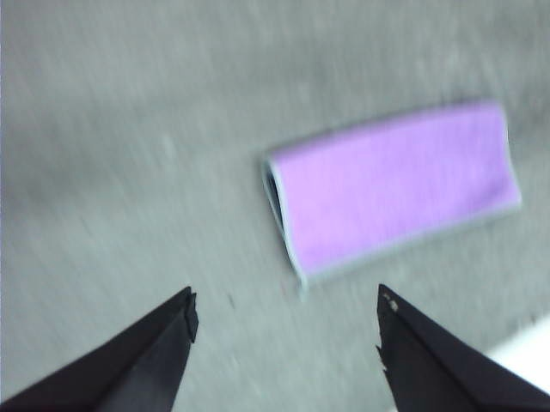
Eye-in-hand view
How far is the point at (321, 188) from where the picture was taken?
12.9 in

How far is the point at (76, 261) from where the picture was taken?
11.2 in

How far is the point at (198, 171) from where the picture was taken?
12.4 in

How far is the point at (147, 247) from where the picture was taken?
11.8 in

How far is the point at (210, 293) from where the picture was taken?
12.3 in

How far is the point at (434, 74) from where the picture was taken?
15.5 in

